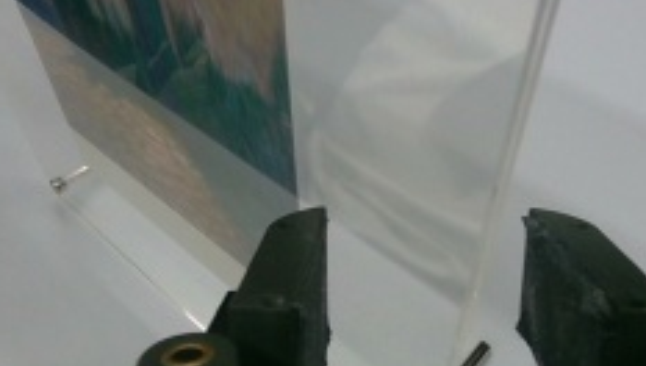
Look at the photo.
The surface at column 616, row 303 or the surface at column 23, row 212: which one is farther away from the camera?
the surface at column 23, row 212
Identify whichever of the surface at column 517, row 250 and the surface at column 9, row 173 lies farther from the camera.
the surface at column 9, row 173
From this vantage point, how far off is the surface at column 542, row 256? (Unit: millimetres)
90 millimetres
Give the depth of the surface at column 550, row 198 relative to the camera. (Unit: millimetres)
284 millimetres
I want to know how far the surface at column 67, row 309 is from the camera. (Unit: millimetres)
297 millimetres
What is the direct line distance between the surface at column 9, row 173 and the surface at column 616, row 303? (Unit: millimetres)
362 millimetres
